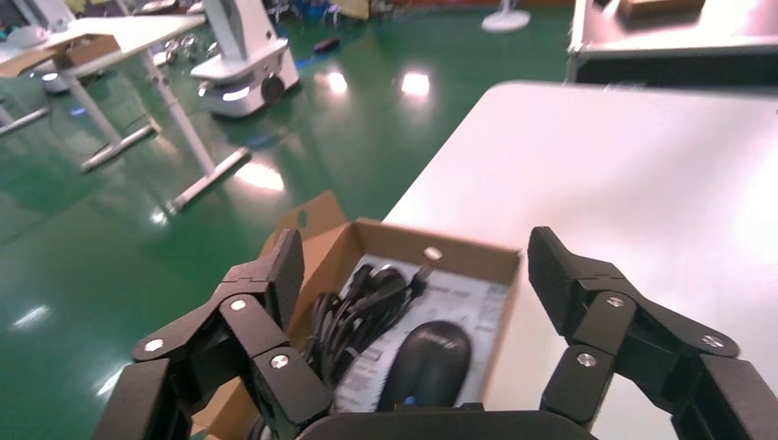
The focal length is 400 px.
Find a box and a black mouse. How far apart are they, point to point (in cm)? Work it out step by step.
Box: pixel (338, 240), depth ~ 41.4 cm
Black mouse: pixel (427, 371), depth ~ 30.4 cm
Gap across the image ~ 12.6 cm
Depth gap = 41.4 - 30.4 = 11.0 cm
Distance = sqrt(gap across the image**2 + depth gap**2) = sqrt(12.6**2 + 11.0**2) = 16.7 cm
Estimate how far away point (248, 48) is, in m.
2.343
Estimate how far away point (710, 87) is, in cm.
127.7
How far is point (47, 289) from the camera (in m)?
1.599
